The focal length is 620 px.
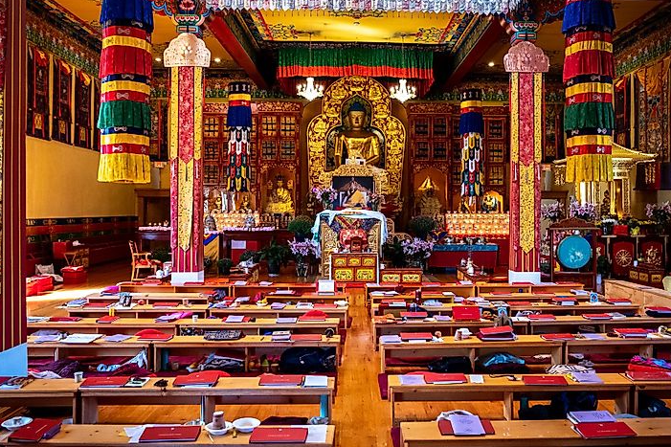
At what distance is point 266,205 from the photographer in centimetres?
1788

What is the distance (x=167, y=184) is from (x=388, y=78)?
7109mm

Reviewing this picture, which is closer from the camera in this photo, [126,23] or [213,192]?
[126,23]

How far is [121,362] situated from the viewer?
19.1ft

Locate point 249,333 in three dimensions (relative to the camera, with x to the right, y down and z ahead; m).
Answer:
(-0.79, 1.01, 5.73)

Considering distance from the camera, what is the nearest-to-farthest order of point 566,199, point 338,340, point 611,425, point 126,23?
point 611,425, point 338,340, point 126,23, point 566,199

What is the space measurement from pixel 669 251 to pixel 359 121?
29.2 ft

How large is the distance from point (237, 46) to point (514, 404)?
1039 centimetres

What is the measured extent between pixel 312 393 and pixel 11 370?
7.21 ft

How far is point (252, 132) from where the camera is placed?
17867 millimetres

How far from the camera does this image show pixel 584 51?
736 cm

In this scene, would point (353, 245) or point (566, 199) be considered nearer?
point (353, 245)

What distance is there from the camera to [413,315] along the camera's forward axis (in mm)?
5902

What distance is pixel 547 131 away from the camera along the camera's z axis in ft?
57.9

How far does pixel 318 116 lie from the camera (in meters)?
17.9

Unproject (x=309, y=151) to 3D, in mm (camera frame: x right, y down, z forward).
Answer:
(-743, -2082, 17987)

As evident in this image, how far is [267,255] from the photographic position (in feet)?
40.1

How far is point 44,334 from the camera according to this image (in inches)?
213

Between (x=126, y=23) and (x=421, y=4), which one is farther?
(x=421, y=4)

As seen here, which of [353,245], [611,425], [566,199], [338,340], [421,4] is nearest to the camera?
[611,425]

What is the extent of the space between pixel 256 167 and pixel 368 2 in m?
8.94

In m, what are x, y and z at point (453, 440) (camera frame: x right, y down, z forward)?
(0.53, 0.98, 2.79)

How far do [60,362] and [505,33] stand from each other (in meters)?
9.57
